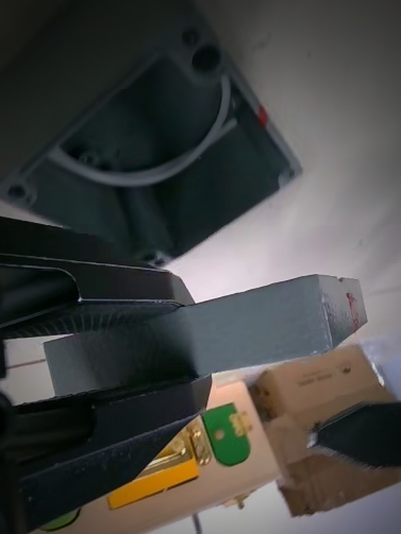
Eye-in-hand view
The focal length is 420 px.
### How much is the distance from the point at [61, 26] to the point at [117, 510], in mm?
I'd say 439 millimetres.

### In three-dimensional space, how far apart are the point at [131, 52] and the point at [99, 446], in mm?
Somewhere around 84 millimetres.

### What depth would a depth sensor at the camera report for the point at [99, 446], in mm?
Around 59 millimetres.

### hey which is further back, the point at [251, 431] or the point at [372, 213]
I'd go with the point at [251, 431].

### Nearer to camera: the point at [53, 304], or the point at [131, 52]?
The point at [53, 304] is nearer.

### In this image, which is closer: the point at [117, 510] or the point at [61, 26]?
That would be the point at [61, 26].

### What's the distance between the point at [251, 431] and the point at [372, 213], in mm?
That's roughly 328 millimetres.

